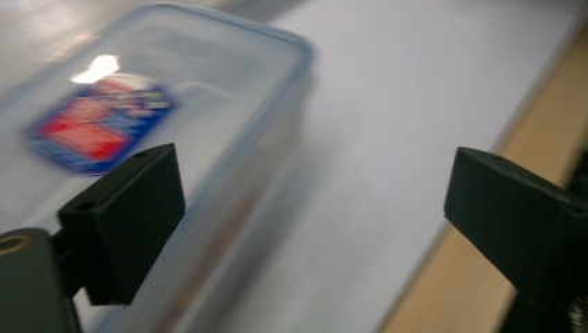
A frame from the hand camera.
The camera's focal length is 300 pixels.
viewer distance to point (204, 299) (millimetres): 153
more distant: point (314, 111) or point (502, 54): point (502, 54)
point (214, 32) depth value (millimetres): 165
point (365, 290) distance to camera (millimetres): 155
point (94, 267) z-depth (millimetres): 64
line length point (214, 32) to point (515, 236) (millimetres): 163
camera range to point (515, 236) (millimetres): 72
